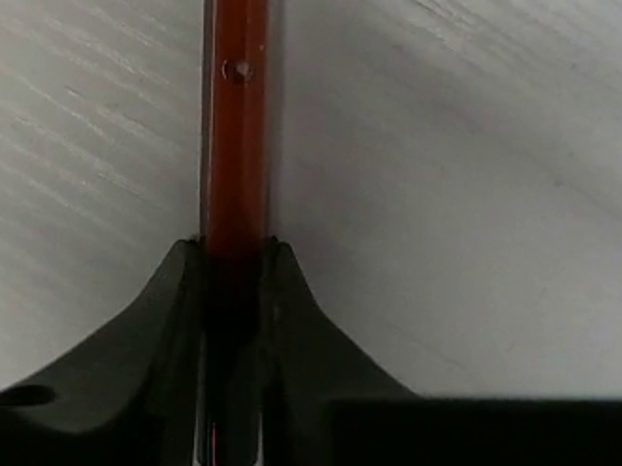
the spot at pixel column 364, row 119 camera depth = 140 mm
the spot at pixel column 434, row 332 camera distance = 156 mm
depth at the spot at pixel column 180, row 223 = 148 mm
